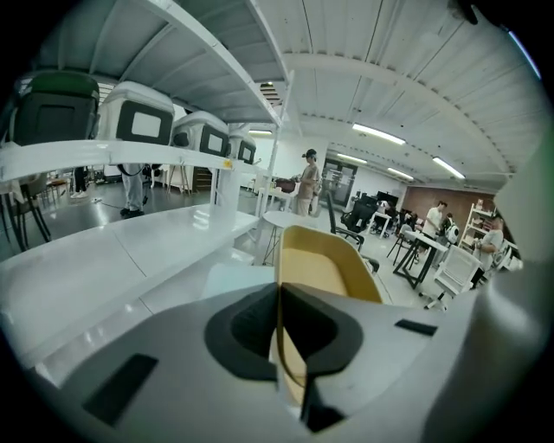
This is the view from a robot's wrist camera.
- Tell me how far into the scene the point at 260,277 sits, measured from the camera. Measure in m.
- Approximately 0.43 m.
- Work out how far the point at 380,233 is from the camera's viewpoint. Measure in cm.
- Close to 395 cm.
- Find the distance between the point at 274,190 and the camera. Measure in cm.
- I'd say 214 cm.
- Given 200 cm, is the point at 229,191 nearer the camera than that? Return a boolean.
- True
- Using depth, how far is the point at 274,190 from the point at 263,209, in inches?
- Roughly 42 in in a straight line.
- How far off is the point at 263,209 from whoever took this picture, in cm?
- It's about 115 cm away.
